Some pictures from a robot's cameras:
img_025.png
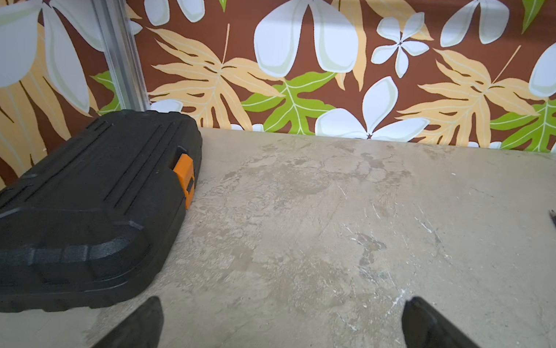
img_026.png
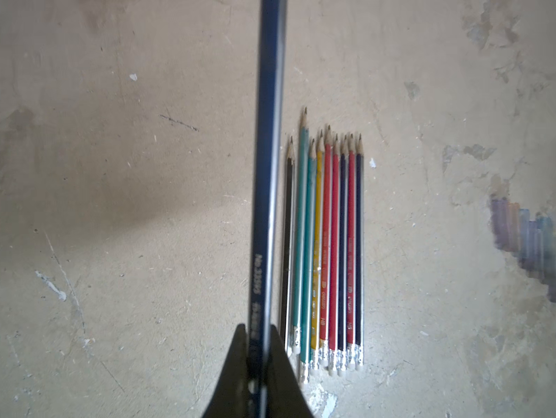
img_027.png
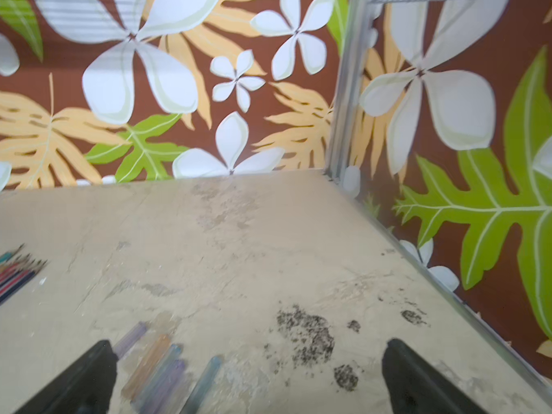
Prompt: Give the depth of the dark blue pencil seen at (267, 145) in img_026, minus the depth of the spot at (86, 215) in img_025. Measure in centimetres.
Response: -14.0 cm.

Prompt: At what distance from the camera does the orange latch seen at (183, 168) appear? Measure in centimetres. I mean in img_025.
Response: 27.7 cm.

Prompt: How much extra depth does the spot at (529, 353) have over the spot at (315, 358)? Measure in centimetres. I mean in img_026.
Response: 6.9 cm.

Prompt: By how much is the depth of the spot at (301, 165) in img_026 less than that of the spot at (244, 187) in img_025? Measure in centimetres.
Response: 14.3 cm.

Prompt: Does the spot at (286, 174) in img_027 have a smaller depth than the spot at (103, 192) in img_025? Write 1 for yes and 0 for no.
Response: 0

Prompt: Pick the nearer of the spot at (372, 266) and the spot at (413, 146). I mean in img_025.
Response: The spot at (372, 266).

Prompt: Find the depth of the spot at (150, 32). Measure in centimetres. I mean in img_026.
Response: 17.5 cm.

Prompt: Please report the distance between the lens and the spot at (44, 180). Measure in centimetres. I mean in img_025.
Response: 23.0 cm.

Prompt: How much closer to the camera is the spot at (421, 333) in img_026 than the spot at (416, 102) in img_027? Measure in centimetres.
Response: 17.7 cm.

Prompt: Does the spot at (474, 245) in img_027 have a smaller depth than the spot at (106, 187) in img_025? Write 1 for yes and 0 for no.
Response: 0

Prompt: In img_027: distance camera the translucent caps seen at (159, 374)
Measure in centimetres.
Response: 20.5 cm.

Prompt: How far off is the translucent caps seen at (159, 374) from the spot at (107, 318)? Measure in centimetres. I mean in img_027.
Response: 7.9 cm.

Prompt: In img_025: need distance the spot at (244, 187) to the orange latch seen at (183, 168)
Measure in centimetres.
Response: 9.1 cm.

